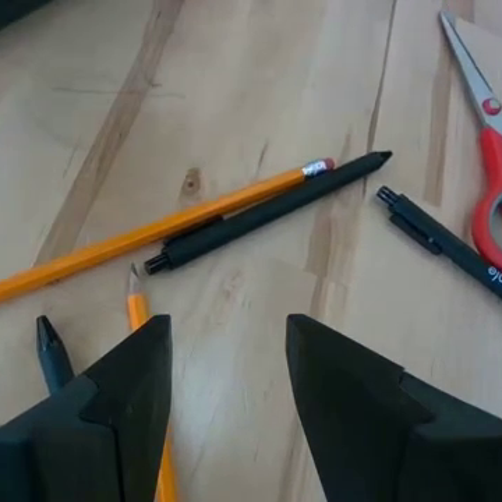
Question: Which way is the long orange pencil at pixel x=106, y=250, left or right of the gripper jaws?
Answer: Left.

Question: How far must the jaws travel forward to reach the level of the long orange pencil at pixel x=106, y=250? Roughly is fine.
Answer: About 72 millimeters.

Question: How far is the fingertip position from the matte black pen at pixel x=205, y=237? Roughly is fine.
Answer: About 83 millimeters.

